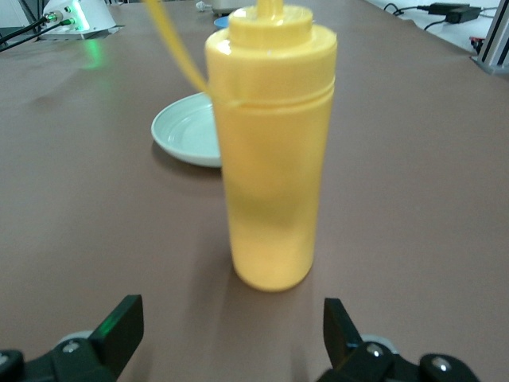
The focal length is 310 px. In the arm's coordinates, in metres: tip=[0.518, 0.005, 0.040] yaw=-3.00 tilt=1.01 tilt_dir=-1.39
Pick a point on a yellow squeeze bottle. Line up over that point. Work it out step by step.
Yellow squeeze bottle: pixel (271, 63)
Going straight down, the gripper lands at: (244, 346)
Gap right in the picture ≈ 0.024 m
Gap up in the picture ≈ 0.039 m
Picture right, in the arm's axes = (cos(yaw), sin(yaw)) = (cos(-3.00), sin(-3.00)) = (-0.990, -0.141)
Picture up, in the arm's axes = (-sin(yaw), cos(yaw)) = (0.141, -0.990)
Move = gap right * picture right + gap up * picture up = 0.024 * (-0.990, -0.141) + 0.039 * (0.141, -0.990) = (-0.018, -0.042) m
Goal = tip + move = (0.518, 0.005) + (-0.018, -0.042) = (0.500, -0.037) m
Length of the move = sqrt((-0.018)^2 + (-0.042)^2) = 0.046 m
Lined up before moving (within 0.02 m)? 0.046 >= 0.02, so no
